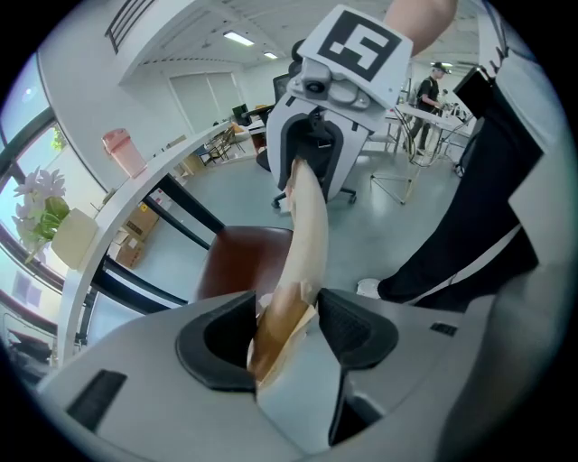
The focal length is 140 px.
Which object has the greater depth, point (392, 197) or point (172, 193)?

point (392, 197)

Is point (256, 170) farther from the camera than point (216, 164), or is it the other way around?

point (216, 164)

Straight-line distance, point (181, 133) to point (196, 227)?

around 280 centimeters

